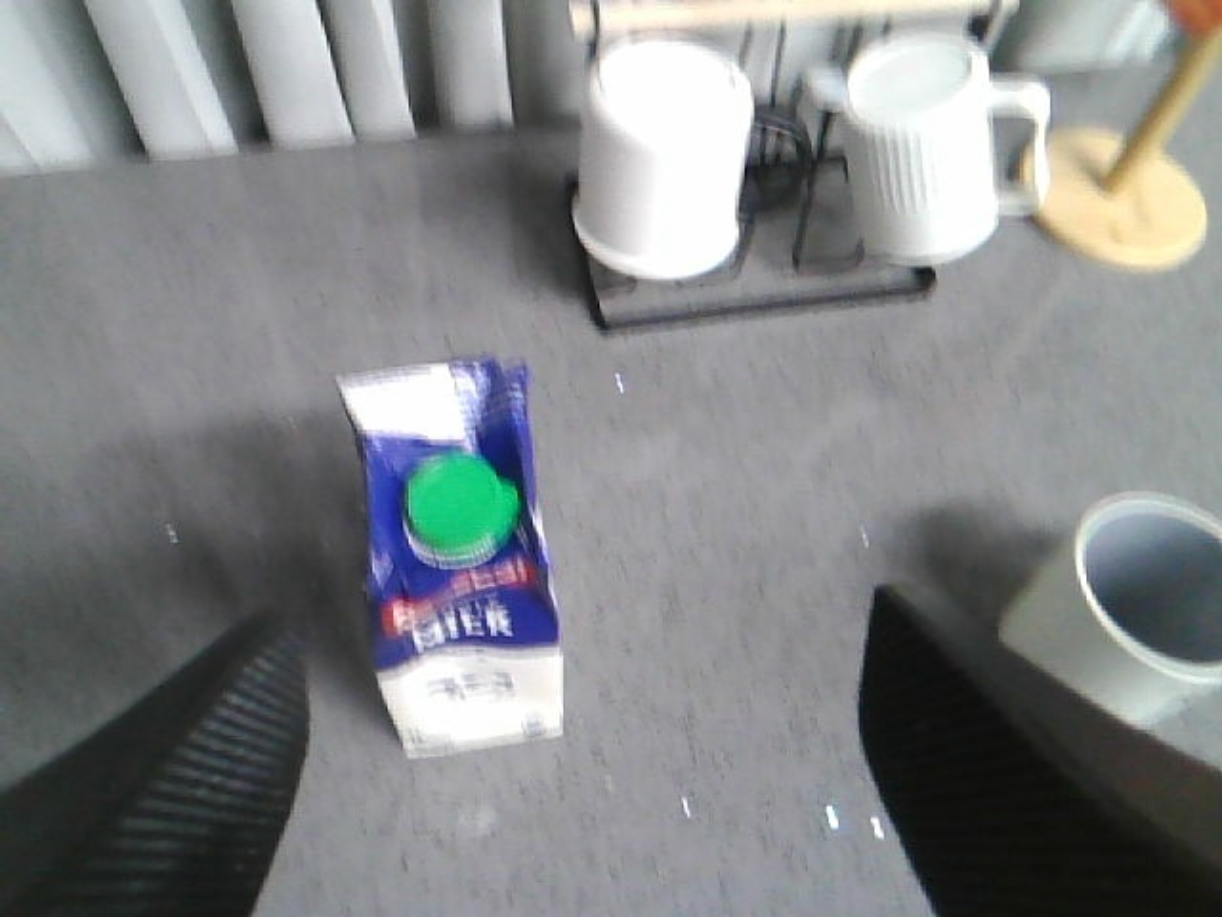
(1) If you extend the line from the green cap seen at <461, 507> through the cup beyond the cup, does it keep heading left or right horizontally?
Solution: right
(2) With one ping from a sonar on the camera, would it pick up the echo off the cup after the one off the green cap seen at <461, 507>?
Solution: yes
(3) Loading items starting from the right side of the image, is the cup loaded before or after the green cap seen at <461, 507>?
Solution: before
(4) Would the green cap seen at <461, 507> slide through a gap that the cup only barely fits through?
Solution: yes
(5) For the cup and the green cap seen at <461, 507> to be equally far from the camera by moving only the green cap seen at <461, 507>, should the green cap seen at <461, 507> go toward the camera or away from the camera?
Solution: away from the camera
